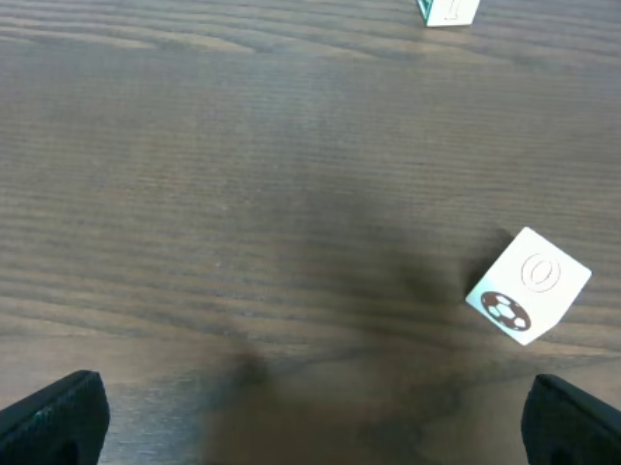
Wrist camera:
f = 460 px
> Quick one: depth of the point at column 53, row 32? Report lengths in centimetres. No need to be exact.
28cm
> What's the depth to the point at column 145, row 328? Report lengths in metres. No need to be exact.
0.19m
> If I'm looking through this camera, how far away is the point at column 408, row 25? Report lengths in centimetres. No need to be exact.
30cm
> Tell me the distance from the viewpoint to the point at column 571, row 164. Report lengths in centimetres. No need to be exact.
24cm
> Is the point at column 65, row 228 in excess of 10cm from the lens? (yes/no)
Yes
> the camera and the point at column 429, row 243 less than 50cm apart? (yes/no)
Yes
